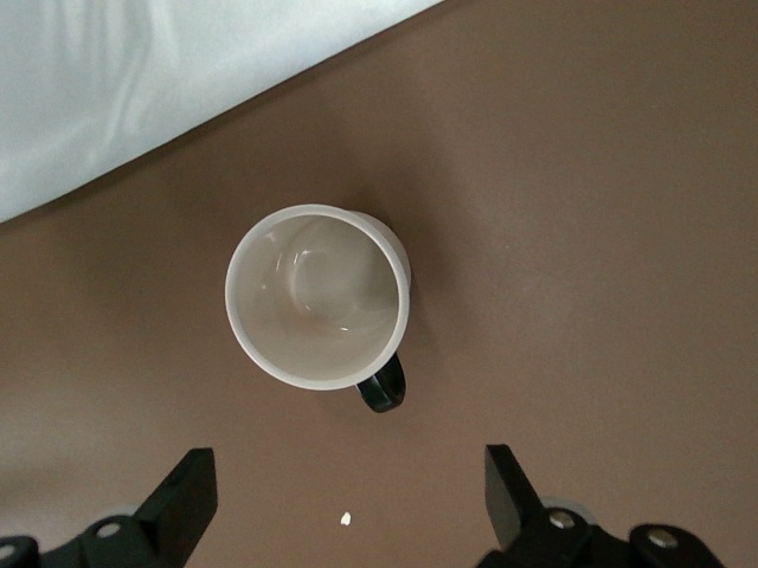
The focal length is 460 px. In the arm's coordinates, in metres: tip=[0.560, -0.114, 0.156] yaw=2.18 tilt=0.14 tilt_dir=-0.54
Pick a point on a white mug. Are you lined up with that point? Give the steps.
White mug: at (319, 296)
Spot straight below the gripper: (376, 379)
Offset right in the image ≈ -0.051 m
Offset up in the image ≈ 0.025 m
Image right, in the arm's axes = (cos(yaw), sin(yaw)) = (cos(2.18), sin(2.18)) = (-0.572, 0.820)
Image up, in the arm's axes = (-sin(yaw), cos(yaw)) = (-0.820, -0.572)
Move = offset right × image right + offset up × image up = -0.051 × (-0.572, 0.820) + 0.025 × (-0.820, -0.572) = (0.009, -0.056) m
New position = tip + move = (0.560, -0.114) + (0.009, -0.056) = (0.569, -0.170) m
Distance to move = √(0.009² + (-0.056)²) = 0.057 m
Lined up (within 0.02 m)? 0.057 ≥ 0.02, so no
